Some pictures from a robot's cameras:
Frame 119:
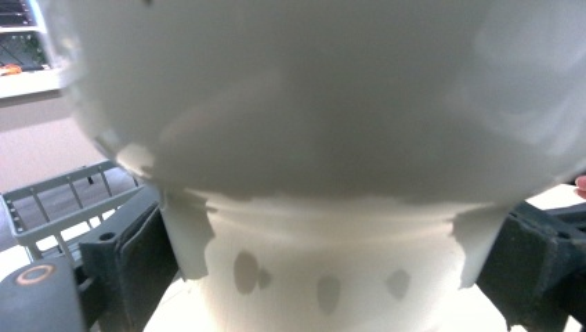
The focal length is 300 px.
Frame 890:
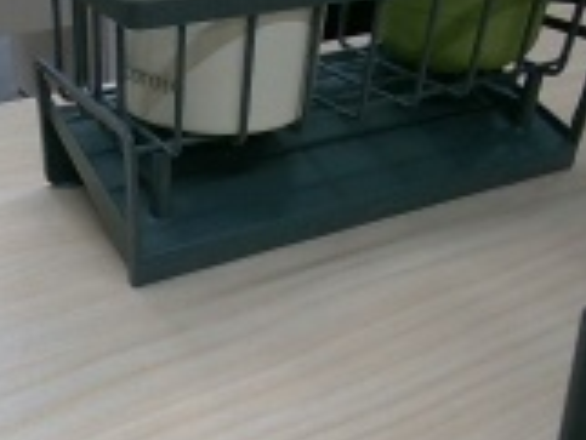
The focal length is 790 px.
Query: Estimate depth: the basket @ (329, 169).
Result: about 34.6 cm
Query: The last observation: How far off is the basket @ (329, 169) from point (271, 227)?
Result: about 4.5 cm
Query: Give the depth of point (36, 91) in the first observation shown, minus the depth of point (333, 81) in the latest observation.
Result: 77.2 cm
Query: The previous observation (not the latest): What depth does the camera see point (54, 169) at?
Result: about 129.3 cm
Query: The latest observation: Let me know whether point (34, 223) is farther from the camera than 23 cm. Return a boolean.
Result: true
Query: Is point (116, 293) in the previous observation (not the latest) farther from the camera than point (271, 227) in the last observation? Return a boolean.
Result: false
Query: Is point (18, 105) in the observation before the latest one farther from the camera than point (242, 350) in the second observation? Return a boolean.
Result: true
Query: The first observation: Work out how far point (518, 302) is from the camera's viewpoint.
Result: about 7.1 cm
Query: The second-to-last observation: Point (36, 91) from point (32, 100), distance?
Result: about 4.0 cm
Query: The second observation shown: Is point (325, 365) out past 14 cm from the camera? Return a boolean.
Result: true
